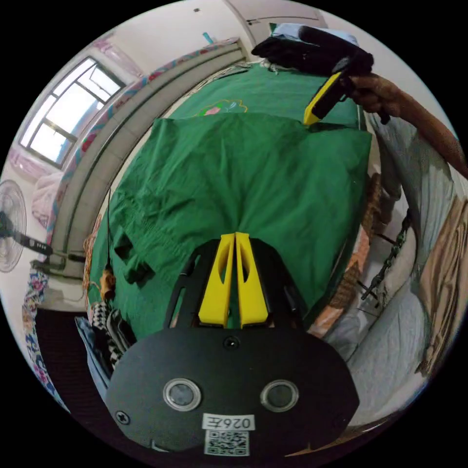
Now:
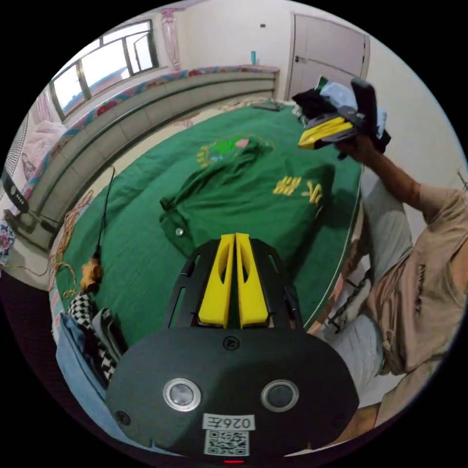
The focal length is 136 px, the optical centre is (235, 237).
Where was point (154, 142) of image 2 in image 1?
[137, 151]
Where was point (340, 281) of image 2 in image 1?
[362, 241]
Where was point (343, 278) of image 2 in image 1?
[369, 233]
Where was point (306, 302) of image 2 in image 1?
[305, 280]
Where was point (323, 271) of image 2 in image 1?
[329, 228]
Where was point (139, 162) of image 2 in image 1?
[127, 174]
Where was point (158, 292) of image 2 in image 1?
[150, 286]
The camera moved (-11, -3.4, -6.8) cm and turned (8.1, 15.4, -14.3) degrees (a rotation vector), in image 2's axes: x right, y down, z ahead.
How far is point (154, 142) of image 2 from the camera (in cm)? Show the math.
In image 1: (137, 151)
Lens distortion: too large to triangulate
Estimated depth ≈ 50.4 cm
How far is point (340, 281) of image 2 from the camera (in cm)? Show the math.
In image 1: (362, 241)
Lens distortion: too large to triangulate
Estimated depth ≈ 25.5 cm
